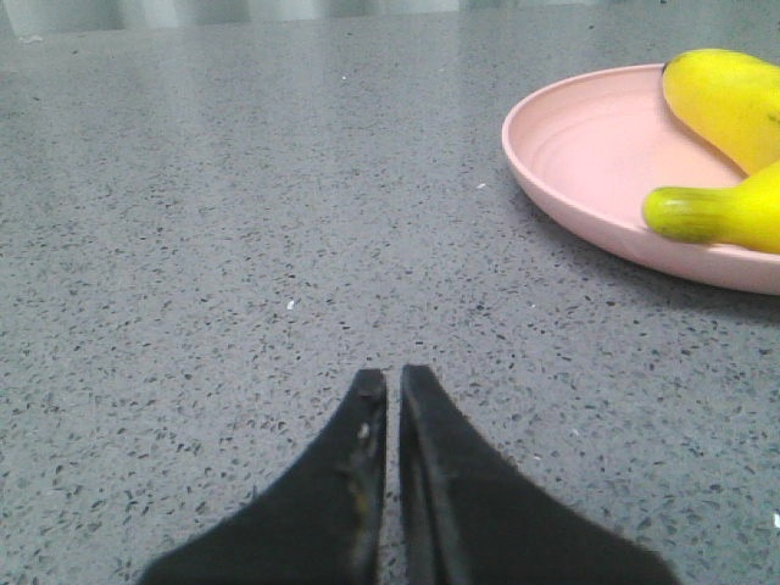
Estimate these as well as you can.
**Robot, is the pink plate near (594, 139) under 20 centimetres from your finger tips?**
no

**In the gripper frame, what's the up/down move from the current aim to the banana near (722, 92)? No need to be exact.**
up 5 centimetres

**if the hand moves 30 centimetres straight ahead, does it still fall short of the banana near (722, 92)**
no

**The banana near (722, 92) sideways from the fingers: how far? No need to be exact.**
right 15 centimetres

